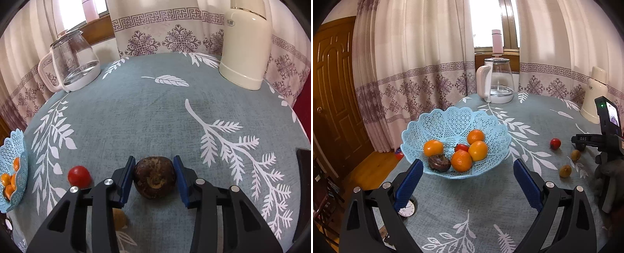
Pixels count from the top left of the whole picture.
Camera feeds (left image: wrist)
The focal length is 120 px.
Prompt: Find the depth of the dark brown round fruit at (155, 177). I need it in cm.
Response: 9.9 cm

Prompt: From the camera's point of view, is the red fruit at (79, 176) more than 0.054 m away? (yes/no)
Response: yes

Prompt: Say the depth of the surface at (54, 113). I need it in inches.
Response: 9.4 in

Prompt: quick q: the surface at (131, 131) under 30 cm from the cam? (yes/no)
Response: yes

